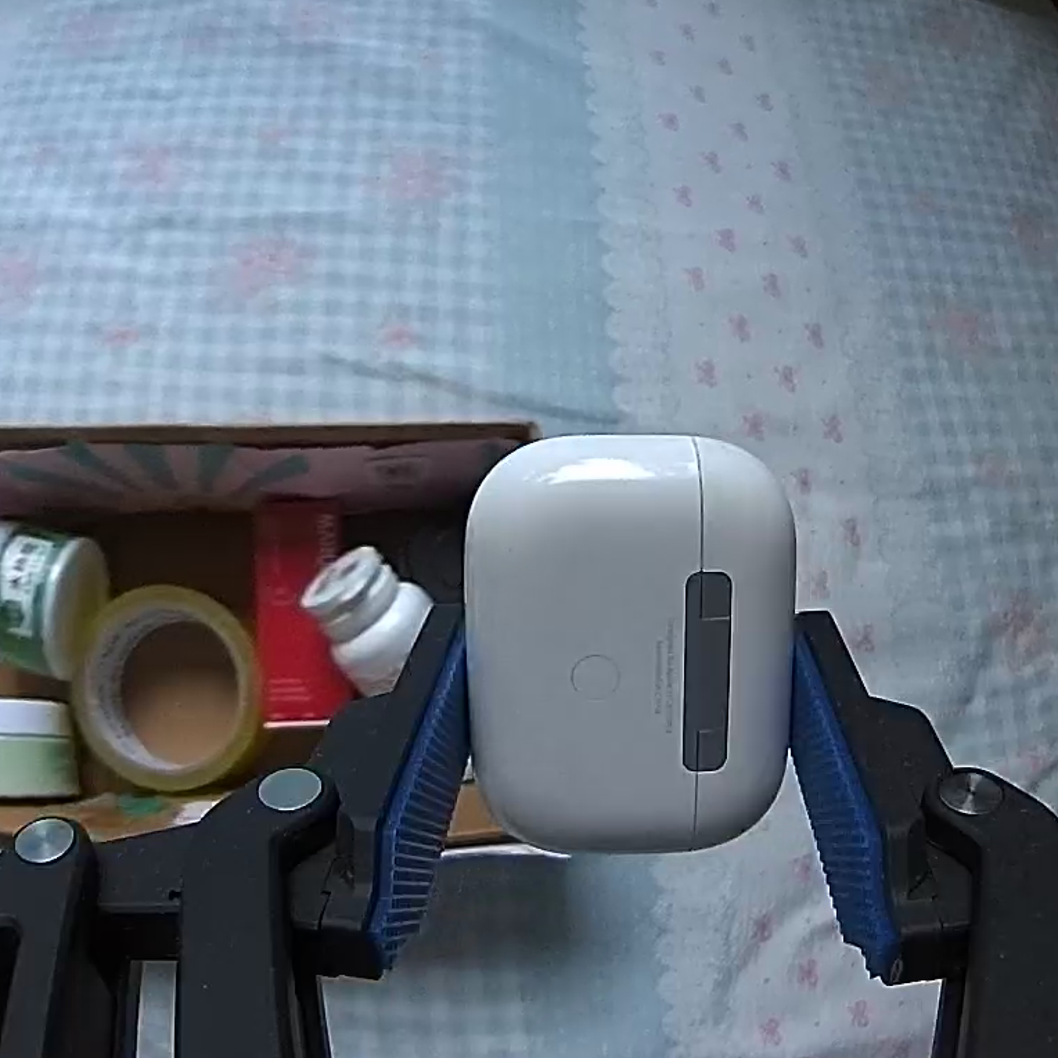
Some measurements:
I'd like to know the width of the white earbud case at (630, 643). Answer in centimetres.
About 4.1 centimetres.
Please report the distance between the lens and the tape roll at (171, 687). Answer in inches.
14.3 inches or so.
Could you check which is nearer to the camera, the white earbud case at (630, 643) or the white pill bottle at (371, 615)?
The white earbud case is closer to the camera.
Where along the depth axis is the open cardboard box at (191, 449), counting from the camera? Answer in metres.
Depth: 0.331 metres.
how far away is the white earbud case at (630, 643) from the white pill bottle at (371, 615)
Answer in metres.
Just about 0.259 metres.
